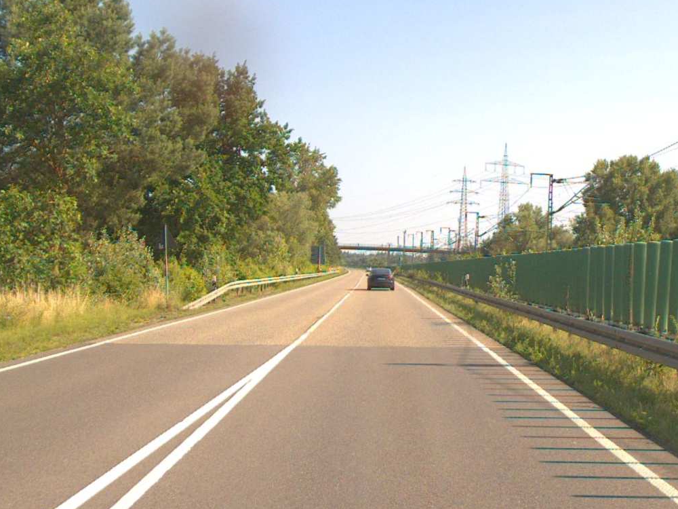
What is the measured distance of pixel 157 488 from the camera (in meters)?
7.73

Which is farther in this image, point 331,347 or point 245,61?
point 245,61

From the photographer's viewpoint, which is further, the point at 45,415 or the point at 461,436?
the point at 45,415

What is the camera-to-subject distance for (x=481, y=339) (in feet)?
75.2

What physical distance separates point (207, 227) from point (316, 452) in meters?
52.9

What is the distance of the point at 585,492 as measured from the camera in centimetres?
756

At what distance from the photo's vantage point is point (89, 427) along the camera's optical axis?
10.4m

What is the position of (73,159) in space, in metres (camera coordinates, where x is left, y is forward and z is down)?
(7.71, 32.53, -2.63)

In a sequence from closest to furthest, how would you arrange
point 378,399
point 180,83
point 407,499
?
point 407,499 < point 378,399 < point 180,83

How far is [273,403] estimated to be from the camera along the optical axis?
40.4 ft

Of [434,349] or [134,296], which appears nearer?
[434,349]

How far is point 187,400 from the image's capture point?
1273cm

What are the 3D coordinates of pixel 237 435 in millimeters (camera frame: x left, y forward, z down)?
(916, 10000, 1566)

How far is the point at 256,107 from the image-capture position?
62.7 meters

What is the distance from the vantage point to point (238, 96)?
2402 inches

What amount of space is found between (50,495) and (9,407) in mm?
4716

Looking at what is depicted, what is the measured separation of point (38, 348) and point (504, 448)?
1354 cm

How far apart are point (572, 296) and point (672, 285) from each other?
7134 millimetres

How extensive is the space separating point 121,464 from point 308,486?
180cm

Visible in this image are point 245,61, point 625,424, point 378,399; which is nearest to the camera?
point 625,424

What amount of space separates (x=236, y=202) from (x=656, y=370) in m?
47.1

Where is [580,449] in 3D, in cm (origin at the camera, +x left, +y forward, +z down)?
(-208, 932, 160)

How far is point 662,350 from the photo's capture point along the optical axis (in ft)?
44.1
